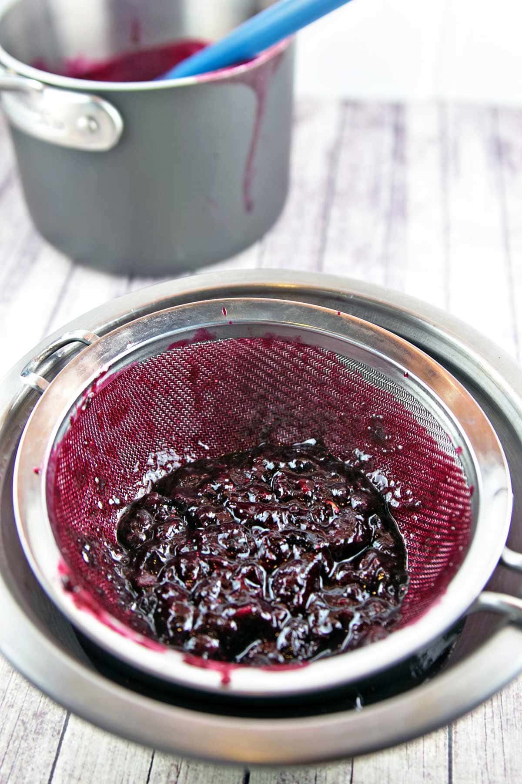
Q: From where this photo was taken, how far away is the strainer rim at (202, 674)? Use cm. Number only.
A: 39.5
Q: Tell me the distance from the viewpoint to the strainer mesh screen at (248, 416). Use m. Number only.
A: 0.532
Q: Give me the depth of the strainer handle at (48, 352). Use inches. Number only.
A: 19.2
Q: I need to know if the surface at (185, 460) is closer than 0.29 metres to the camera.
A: no
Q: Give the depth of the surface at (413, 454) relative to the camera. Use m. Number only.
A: 0.495
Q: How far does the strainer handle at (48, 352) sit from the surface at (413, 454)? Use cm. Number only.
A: 16.3
